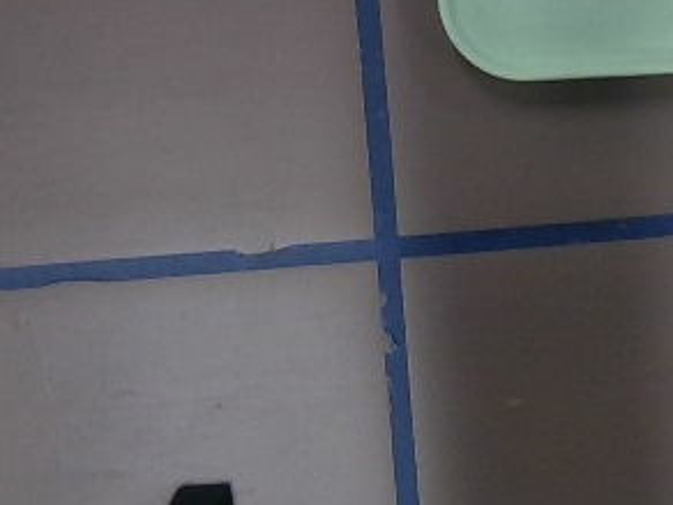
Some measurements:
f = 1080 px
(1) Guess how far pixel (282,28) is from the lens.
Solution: around 449 millimeters
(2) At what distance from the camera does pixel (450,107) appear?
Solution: around 449 millimeters
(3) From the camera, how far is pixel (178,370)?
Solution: around 477 millimeters
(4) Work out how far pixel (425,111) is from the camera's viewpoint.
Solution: around 450 millimeters
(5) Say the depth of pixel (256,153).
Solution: around 459 millimeters
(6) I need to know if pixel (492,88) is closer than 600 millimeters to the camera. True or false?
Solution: true
